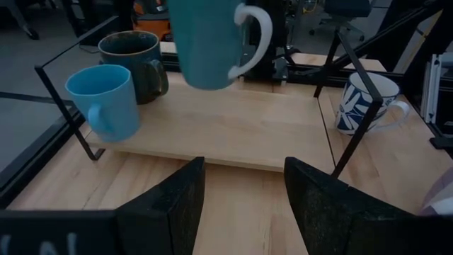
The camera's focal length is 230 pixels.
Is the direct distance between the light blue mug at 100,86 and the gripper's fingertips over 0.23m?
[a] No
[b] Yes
b
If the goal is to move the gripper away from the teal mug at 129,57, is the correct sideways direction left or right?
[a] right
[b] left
a
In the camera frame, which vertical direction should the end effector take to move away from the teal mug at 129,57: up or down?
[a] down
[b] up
a
